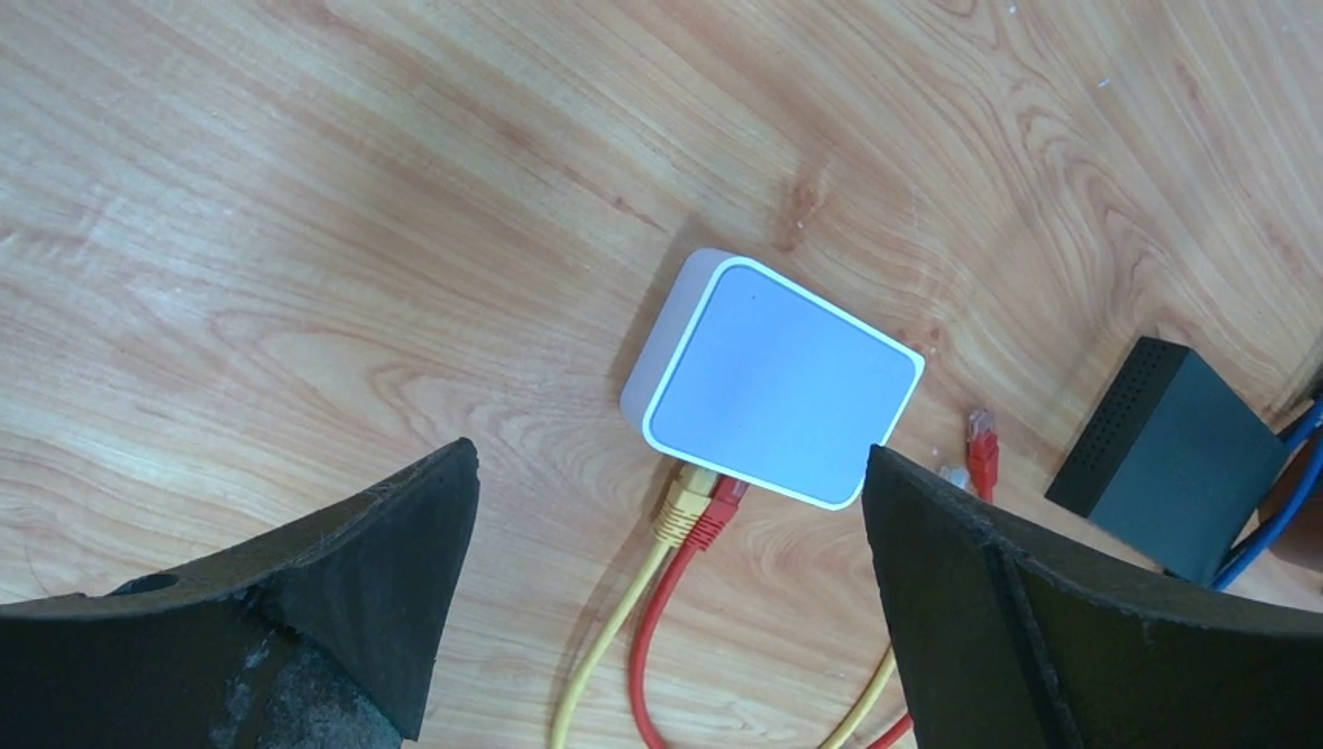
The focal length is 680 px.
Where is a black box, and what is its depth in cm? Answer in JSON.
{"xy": [1169, 472], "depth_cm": 35.4}
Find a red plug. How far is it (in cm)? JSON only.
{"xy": [985, 451], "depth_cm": 31.3}
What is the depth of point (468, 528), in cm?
14.5
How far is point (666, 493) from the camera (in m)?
0.258
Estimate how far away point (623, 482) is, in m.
0.248
